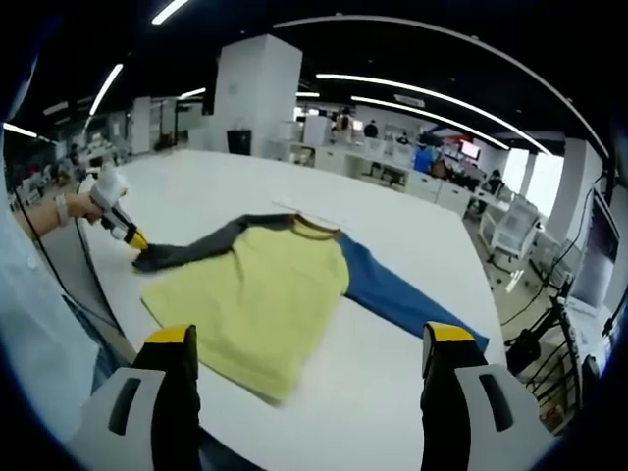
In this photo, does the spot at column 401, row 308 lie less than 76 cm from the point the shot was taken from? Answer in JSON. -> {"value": true}
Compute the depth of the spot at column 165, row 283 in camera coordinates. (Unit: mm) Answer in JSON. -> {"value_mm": 314}
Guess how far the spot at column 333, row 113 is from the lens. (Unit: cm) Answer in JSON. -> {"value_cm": 461.3}
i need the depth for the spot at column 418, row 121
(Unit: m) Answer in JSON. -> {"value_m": 5.281}
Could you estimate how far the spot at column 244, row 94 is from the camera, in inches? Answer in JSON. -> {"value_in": 98.5}
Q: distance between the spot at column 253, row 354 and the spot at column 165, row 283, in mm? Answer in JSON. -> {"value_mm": 224}
